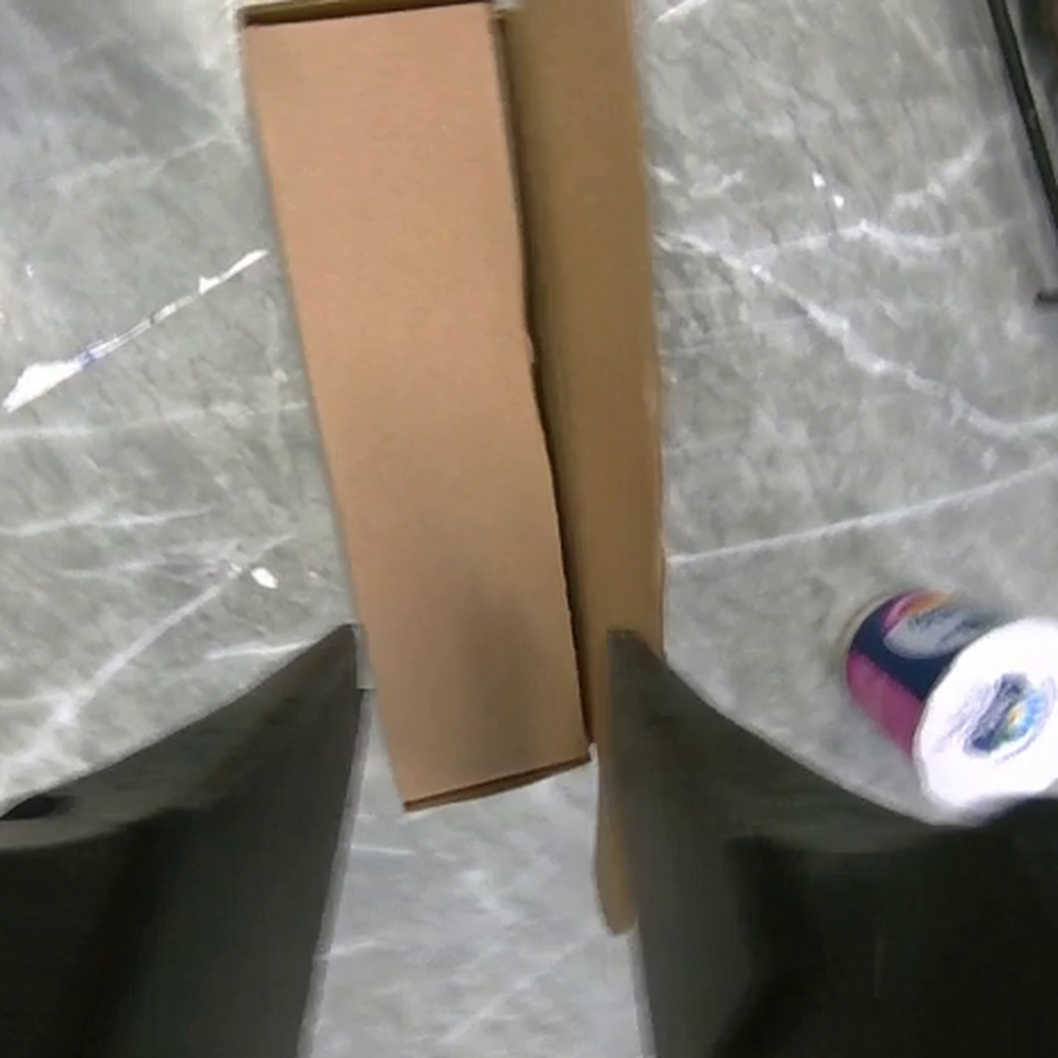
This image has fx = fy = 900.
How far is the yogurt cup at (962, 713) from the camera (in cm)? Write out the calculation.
Real size ≈ 6.9 cm
Edges: (941, 805), (987, 609)
Size in the image = √((987 − 941)² + (805 − 609)²) = 201 px
Distance = focal length × real size ÷ size in the image = 900 × 6.9 ÷ 201 = 30.9 cm
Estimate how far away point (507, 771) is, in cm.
22.7
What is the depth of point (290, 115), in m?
0.174
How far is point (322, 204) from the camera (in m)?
0.180
